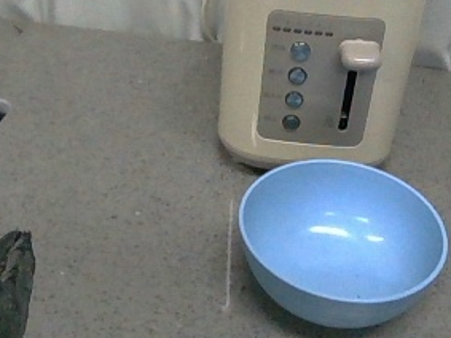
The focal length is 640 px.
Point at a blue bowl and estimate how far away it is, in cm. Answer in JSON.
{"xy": [345, 241], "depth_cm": 46.7}
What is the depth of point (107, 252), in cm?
45.5
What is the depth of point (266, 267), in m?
0.373
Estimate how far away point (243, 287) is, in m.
0.436
